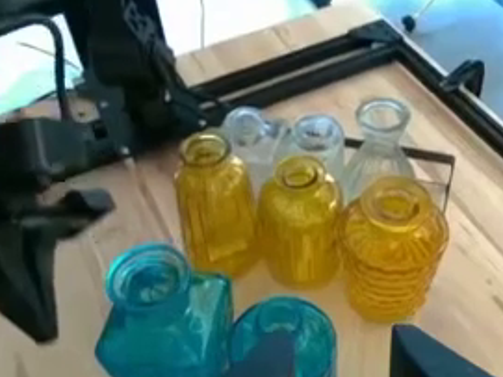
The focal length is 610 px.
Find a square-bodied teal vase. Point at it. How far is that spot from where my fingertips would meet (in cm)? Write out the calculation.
Where the fingertips would meet: at (342, 353), depth ≈ 10.9 cm
Square-bodied teal vase: at (164, 338), depth ≈ 32.8 cm
Forward = object depth − fingertip depth = 32.8 − 10.9 = 21.9 cm
Right of the fingertips ≈ -7.6 cm
Down from the fingertips ≈ 3.0 cm
Distance = √(forward² + right² + down²) = √(21.9² + (-7.6)² + 3.0²) = 23.4 cm
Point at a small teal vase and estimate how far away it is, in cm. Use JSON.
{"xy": [279, 314], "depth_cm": 33.9}
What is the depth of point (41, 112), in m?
0.867
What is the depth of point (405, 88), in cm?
84.8
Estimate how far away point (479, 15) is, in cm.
248.6
